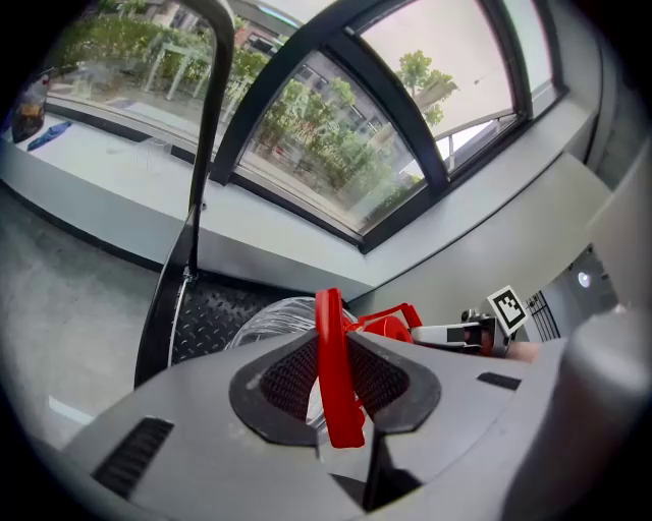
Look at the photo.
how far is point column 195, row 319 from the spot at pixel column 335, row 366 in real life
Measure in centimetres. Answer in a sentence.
The spot at pixel column 335, row 366 and point column 195, row 319 sit about 52.5 cm from each other.
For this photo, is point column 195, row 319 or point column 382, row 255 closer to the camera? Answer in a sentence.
Of point column 195, row 319 and point column 382, row 255, the lower depth value goes to point column 195, row 319.
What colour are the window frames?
The window frames are black.
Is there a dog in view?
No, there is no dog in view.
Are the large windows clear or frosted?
Clear
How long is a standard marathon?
A standard marathon is about 42.2 kilometres long.
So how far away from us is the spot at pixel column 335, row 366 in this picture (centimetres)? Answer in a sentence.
The z-distance from the camera to the spot at pixel column 335, row 366 is 9.7 cm.
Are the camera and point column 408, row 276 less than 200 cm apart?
yes
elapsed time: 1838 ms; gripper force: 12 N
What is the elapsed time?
1838 ms
